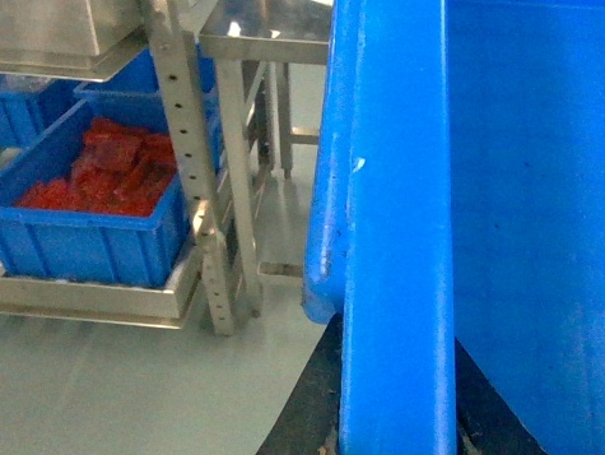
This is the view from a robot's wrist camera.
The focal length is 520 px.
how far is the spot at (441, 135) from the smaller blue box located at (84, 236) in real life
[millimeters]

Taking depth into account, the smaller blue box located at (84, 236) and the spot at (441, 135) are 940 millimeters apart.

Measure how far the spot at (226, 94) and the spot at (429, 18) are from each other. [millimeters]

The distance from the spot at (226, 94) to the spot at (429, 18) is 865 millimeters.

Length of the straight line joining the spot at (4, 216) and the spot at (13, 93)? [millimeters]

The distance separating the spot at (4, 216) and the spot at (13, 93) is roughly 511 millimeters.

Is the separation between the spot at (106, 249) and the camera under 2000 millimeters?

yes

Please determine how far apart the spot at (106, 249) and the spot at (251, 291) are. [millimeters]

The spot at (251, 291) lies at a distance from the spot at (106, 249) of about 390 millimeters.

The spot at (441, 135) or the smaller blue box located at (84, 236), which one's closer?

Between the spot at (441, 135) and the smaller blue box located at (84, 236), the nearer to the camera turns out to be the spot at (441, 135).

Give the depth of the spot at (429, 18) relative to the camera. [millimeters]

By my estimate, the spot at (429, 18) is 85 millimeters from the camera.

